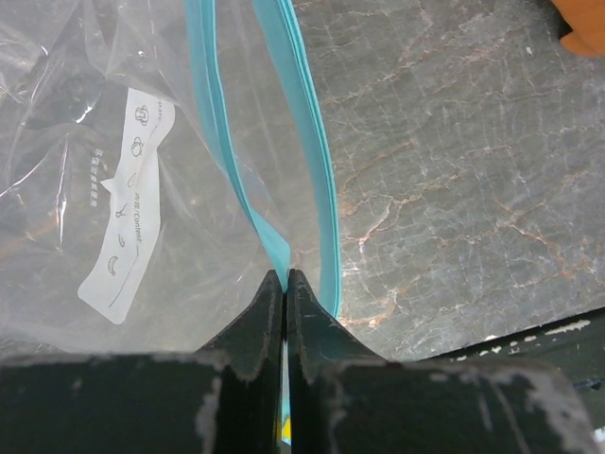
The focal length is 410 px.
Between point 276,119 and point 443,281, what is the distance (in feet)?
0.59

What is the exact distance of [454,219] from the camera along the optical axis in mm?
316

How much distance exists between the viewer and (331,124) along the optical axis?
280 mm

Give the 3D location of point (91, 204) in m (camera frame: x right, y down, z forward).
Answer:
(-0.133, -0.014, 0.253)

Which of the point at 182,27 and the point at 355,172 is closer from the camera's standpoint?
the point at 182,27

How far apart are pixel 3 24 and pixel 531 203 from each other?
38.1 centimetres

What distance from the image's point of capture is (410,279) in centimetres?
31.6

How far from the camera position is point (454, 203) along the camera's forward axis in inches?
12.36

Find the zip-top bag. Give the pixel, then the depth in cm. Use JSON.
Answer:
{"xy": [25, 170], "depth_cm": 24.0}

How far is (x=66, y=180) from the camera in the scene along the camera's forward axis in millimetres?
247

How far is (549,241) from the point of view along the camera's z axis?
1.121ft

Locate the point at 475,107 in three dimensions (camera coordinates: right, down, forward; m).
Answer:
(0.128, -0.088, 0.304)

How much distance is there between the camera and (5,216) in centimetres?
24.2

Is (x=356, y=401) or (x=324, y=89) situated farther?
(x=324, y=89)

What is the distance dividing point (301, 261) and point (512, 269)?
0.588 feet

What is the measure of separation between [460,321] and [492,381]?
32.8cm

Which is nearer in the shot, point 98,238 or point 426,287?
point 98,238

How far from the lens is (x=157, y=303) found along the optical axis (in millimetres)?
273
